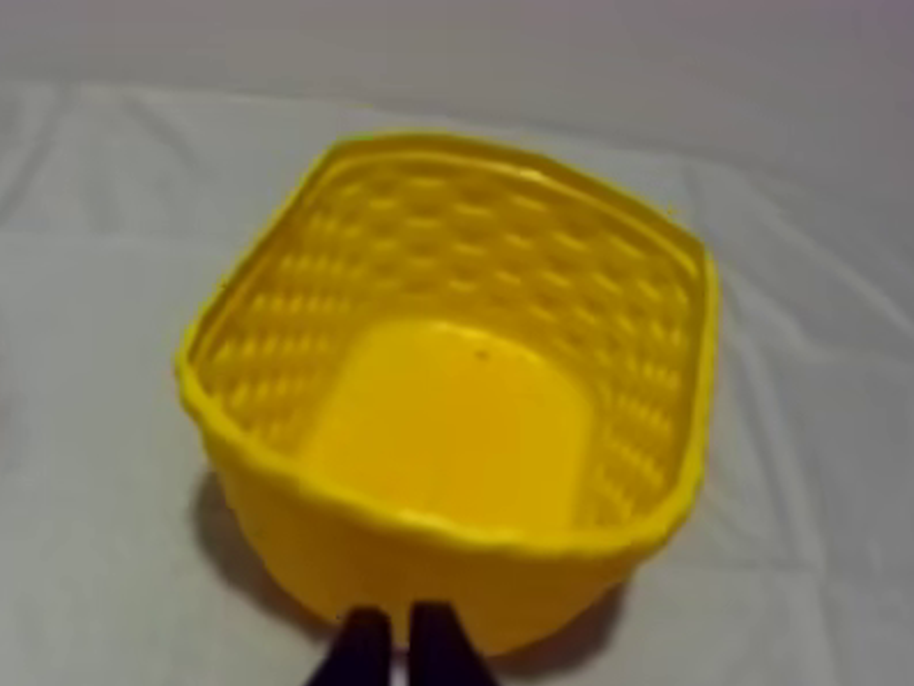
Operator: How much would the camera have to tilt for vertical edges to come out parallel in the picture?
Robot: 43°
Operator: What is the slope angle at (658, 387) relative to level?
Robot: 74°
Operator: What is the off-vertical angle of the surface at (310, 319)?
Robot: 15°
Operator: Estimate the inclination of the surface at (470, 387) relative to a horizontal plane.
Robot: 0°
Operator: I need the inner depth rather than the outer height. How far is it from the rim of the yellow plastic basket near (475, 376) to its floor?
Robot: 0.102m
